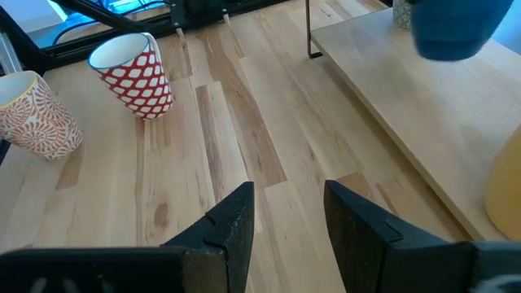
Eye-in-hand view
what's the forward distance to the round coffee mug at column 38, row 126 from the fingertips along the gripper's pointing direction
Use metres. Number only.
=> 0.236
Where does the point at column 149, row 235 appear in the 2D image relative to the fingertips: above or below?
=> Below.
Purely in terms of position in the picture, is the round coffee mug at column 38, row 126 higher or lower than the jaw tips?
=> Higher.
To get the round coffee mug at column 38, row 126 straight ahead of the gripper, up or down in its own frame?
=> down
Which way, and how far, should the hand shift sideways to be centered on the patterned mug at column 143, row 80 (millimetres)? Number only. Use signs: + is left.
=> +178
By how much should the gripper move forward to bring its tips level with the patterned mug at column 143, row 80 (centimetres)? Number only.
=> 27.2
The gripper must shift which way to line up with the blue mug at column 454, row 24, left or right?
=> right
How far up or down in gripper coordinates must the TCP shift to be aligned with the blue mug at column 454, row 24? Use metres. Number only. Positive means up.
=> +0.076
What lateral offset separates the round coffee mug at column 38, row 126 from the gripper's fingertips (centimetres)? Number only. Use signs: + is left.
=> +31.0
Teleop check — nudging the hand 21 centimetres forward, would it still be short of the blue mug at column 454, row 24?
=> No.
